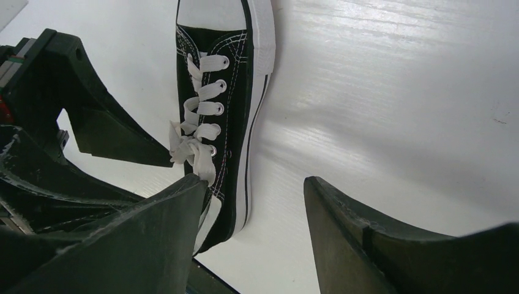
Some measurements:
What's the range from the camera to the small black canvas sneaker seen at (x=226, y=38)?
Looking through the camera, the small black canvas sneaker seen at (x=226, y=38) is about 17.7 cm away.

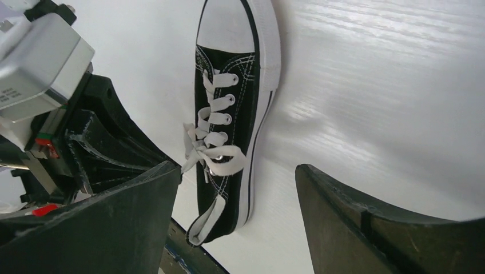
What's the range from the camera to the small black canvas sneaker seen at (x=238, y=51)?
Looking through the camera, the small black canvas sneaker seen at (x=238, y=51) is about 18.9 cm away.

